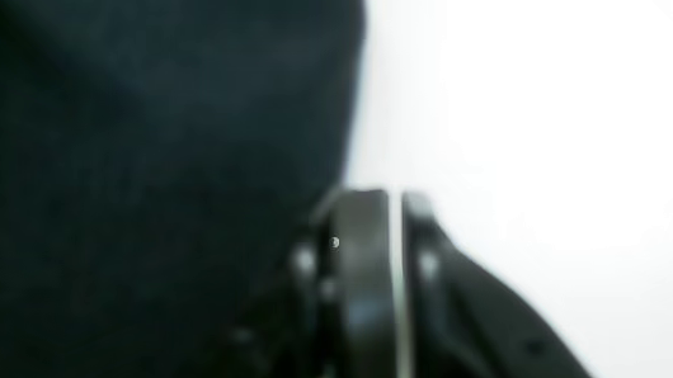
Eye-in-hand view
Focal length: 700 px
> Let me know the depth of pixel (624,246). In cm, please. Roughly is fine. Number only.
16
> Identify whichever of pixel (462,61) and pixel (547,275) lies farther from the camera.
pixel (462,61)
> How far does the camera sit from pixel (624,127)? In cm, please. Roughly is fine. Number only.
17
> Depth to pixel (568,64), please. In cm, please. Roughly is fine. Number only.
18
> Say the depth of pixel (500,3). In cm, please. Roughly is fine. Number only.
19
